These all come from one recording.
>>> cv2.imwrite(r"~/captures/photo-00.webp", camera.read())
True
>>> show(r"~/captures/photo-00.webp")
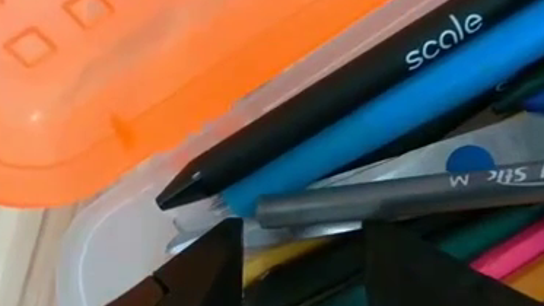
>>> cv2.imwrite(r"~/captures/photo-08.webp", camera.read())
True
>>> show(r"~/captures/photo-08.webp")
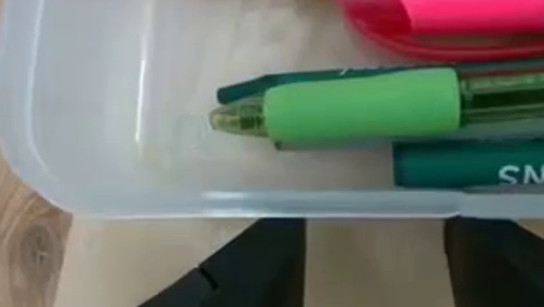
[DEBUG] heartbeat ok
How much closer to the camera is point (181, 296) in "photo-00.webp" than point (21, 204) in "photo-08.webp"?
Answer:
6.4 centimeters
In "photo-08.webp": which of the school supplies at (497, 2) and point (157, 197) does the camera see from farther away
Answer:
point (157, 197)
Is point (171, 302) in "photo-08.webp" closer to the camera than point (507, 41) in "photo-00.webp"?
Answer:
yes
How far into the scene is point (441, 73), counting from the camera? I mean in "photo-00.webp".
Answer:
~10.6 centimeters
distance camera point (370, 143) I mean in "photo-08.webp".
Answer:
~11.5 centimeters
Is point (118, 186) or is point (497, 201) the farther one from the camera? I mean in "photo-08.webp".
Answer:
point (118, 186)
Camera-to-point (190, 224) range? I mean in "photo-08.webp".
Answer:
~12.3 centimeters
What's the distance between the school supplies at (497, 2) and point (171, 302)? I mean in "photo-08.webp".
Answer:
~7.6 centimeters
